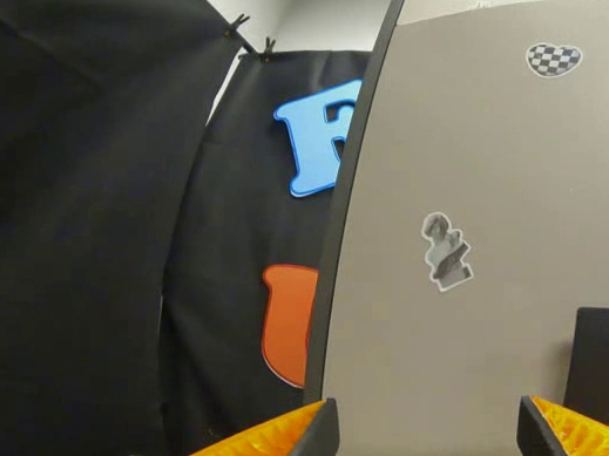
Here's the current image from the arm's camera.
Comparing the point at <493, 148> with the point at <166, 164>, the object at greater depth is the point at <166, 164>.
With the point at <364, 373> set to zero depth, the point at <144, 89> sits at 496 mm.
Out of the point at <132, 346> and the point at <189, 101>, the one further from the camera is the point at <189, 101>.
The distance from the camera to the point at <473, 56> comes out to 267 mm.
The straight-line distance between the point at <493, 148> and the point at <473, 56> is 108 mm.
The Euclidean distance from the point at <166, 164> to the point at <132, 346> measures 452 mm.
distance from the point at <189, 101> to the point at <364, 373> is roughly 854 mm
